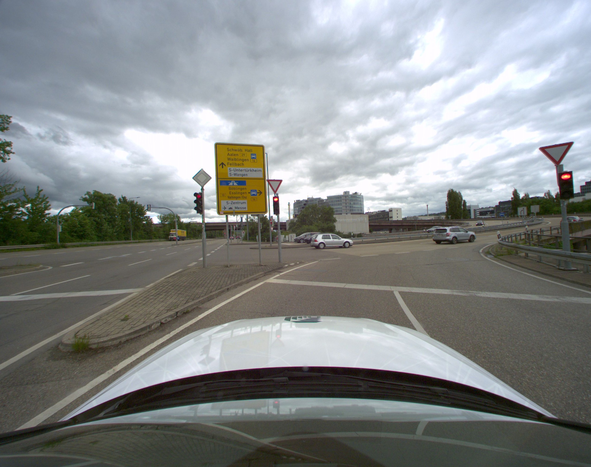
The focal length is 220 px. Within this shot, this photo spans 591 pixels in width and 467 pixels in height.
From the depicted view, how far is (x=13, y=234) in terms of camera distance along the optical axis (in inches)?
983

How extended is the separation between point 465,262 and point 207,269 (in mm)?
11518

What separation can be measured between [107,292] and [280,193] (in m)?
7.45

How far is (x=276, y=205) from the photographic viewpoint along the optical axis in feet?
36.3

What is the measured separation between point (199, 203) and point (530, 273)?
12.5 meters

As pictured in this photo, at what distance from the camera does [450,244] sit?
2104 cm

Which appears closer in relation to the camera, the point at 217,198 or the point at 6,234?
the point at 217,198

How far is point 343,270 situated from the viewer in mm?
8700

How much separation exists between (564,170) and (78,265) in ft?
72.1

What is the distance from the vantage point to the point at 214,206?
9.68 metres

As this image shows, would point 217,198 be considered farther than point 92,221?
No

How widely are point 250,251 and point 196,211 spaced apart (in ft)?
35.5

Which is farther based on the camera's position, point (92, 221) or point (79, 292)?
point (92, 221)

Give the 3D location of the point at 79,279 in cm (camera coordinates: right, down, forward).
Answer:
(-778, 166, 781)

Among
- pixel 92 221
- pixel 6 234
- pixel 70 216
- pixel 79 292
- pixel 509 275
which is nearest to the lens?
pixel 79 292

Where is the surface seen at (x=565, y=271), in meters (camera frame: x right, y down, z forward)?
(8.64, 1.25, 7.19)

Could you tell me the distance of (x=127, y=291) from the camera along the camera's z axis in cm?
607

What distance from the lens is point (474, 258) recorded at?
11.5 metres

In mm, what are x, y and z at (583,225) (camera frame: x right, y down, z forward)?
(30439, -668, 23749)

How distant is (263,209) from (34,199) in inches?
1397

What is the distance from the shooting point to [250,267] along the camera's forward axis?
9.86 meters

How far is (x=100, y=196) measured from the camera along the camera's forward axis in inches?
1640

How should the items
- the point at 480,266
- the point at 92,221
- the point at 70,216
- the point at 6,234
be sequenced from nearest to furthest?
the point at 480,266
the point at 6,234
the point at 70,216
the point at 92,221
